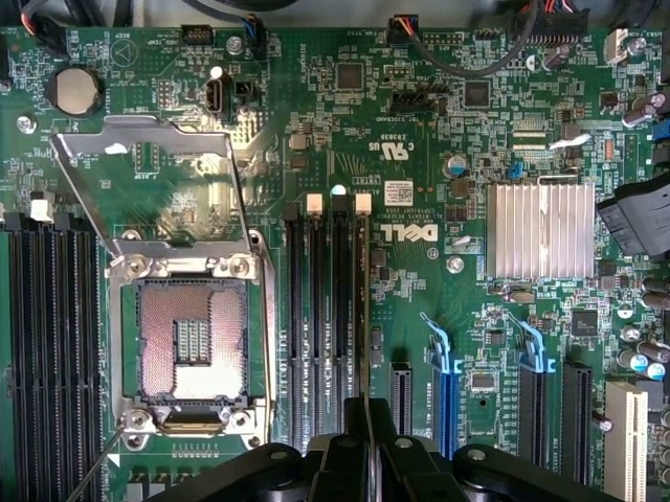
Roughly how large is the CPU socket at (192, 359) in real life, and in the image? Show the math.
Physical size ≈ 5.6 cm
Edge pixels: (191, 282), (193, 401)
Apparent size = sqrt((193 - 191)^2 + (401 - 282)^2) = 119 px
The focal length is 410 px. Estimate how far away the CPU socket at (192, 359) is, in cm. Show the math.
Depth = focal length * physical size / apparent size = 410 * 5.6 / 119 = 19.3 cm
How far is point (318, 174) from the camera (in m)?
0.190
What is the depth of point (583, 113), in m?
0.190
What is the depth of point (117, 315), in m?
0.191
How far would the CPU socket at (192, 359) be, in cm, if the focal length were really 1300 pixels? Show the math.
Depth = focal length * physical size / apparent size = 1300 * 5.6 / 119 = 61.2 cm
